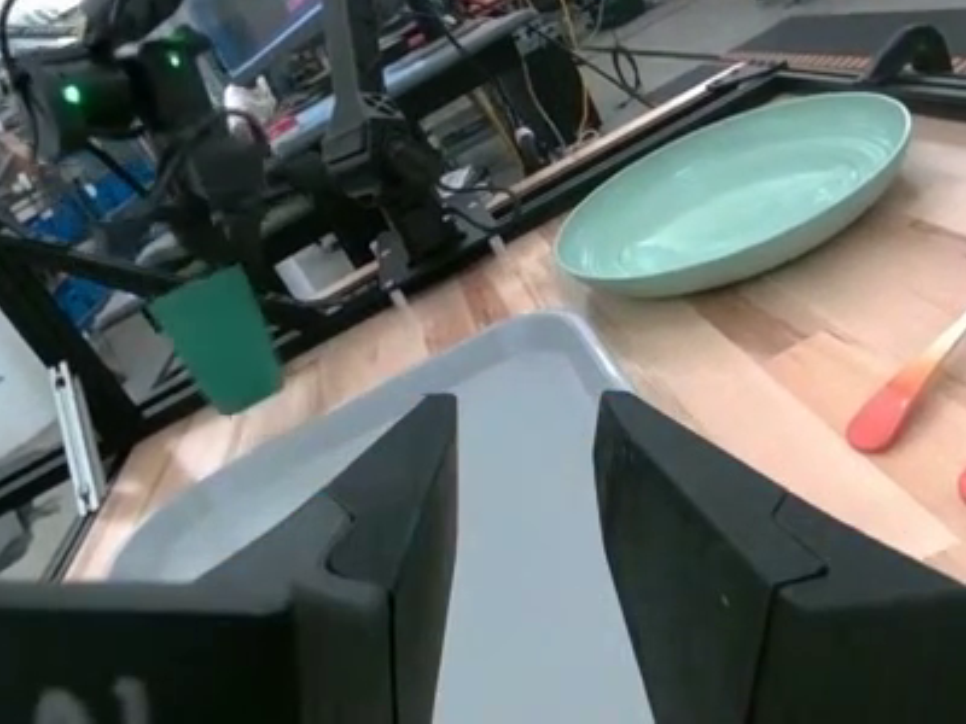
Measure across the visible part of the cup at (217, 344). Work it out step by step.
Real span ≈ 8.0 cm
Edge pixels: (181, 363), (263, 322)
Span in pixels = √((263 − 181)² + (363 − 322)²) = 92 px
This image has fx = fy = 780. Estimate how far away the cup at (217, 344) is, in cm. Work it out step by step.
Distance from the camera = focal length × real span ÷ span in pixels = 780 × 8.0 ÷ 92 = 67.8 cm
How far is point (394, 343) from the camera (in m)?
0.72
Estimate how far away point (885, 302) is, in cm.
40.4
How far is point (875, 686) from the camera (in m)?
0.04
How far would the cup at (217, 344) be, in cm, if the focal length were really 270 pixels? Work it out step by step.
Distance from the camera = focal length × real span ÷ span in pixels = 270 × 8.0 ÷ 92 = 23.5 cm
